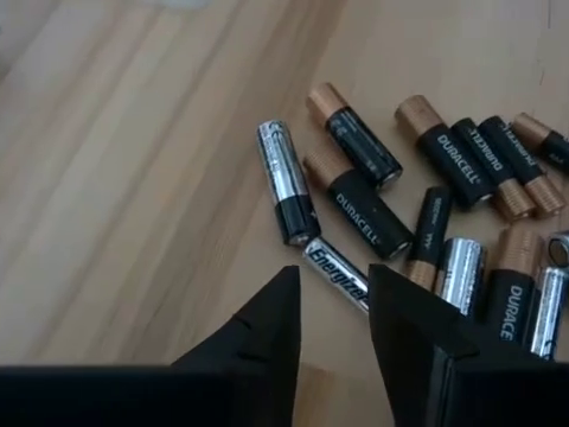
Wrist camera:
Measured from the camera, the point at (280, 327) is 3 inches away.
Relative to the camera, the point at (365, 324) sits at a depth of 5 inches.
Between the point at (519, 244) and the point at (237, 204), the one that comes first in depth is the point at (519, 244).
For the point at (62, 284) versus the point at (145, 160), the deeper object is the point at (145, 160).
